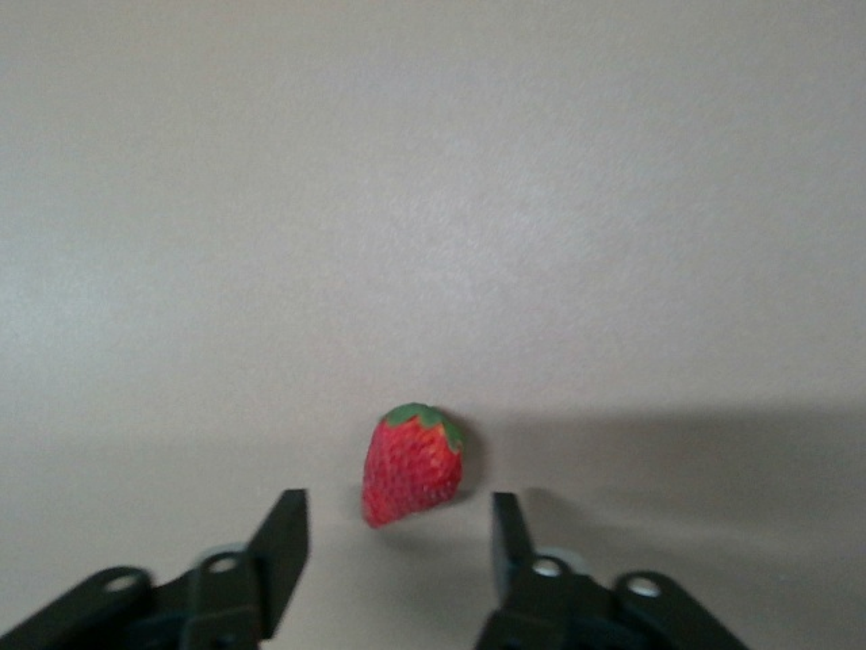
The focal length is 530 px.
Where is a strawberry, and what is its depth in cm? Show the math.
Position in the image: (413, 467)
Edge pixels: (412, 404), (412, 512)
Size in pixels = 512 − 404 = 108 px
Physical size ≈ 3.5 cm
Depth = focal length × physical size / size in pixels = 530 × 3.5 / 108 = 17.2 cm
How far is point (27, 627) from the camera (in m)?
0.092
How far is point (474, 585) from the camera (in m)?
0.175
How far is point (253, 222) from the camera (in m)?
0.200
